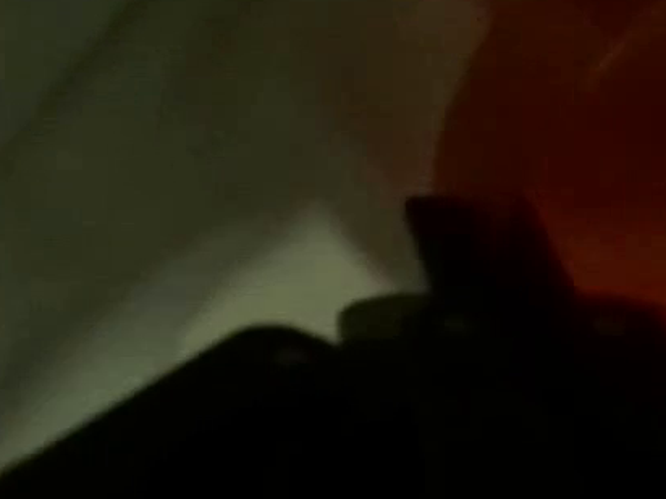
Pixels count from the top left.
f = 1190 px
6 inches: is the surface at x=71, y=55 farther than that from the camera? True or false?

True.

What's the depth to the surface at x=366, y=121?

About 9.3 inches.

how far the surface at x=262, y=184 from the surface at x=21, y=406

About 2.9 inches.

What distance separates the surface at x=301, y=278 from the camera?

About 10.2 inches.

distance from camera to the surface at x=262, y=184?

About 9.4 inches.

